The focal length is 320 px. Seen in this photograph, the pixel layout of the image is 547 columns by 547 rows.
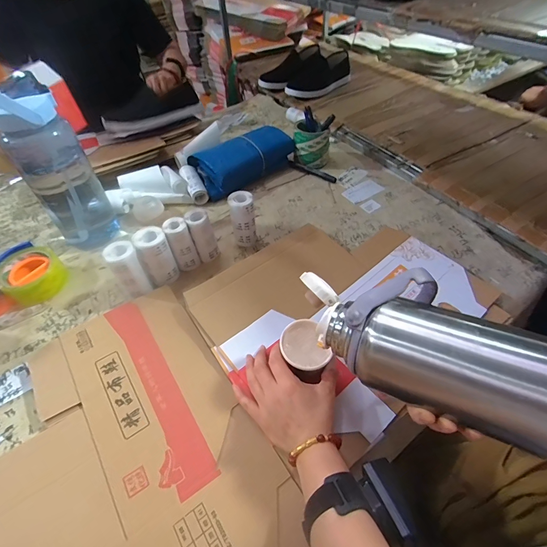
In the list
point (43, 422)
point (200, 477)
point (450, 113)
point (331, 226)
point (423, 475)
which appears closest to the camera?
point (200, 477)

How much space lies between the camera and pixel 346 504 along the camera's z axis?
0.291 meters

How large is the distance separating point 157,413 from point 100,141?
2.904 feet

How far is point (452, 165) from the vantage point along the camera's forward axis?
94.9 centimetres

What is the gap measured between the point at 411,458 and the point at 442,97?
3.886 feet

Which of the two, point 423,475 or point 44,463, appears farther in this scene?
point 423,475

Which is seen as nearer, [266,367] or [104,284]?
[266,367]

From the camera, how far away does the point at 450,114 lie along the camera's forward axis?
40.37 inches

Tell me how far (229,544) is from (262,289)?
33.5 cm

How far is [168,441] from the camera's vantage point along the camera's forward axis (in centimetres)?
40.5

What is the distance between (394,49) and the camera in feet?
4.658

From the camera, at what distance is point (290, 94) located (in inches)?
43.73

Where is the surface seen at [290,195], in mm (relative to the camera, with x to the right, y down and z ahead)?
(40, -180, 746)

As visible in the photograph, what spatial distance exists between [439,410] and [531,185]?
0.902m

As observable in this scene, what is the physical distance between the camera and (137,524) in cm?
35.2

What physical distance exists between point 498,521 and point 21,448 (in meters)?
0.630

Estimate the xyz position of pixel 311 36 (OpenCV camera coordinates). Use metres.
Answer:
(0.225, -1.397, 1.894)

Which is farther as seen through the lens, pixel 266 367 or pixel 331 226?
pixel 331 226

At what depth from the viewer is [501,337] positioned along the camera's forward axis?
28.3cm

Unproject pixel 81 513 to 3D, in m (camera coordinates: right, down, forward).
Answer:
(-0.214, 0.267, 0.358)

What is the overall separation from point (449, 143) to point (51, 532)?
1.190 metres

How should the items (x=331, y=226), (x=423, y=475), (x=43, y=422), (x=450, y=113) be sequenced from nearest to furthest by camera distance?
1. (x=43, y=422)
2. (x=423, y=475)
3. (x=331, y=226)
4. (x=450, y=113)

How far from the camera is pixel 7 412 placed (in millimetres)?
445
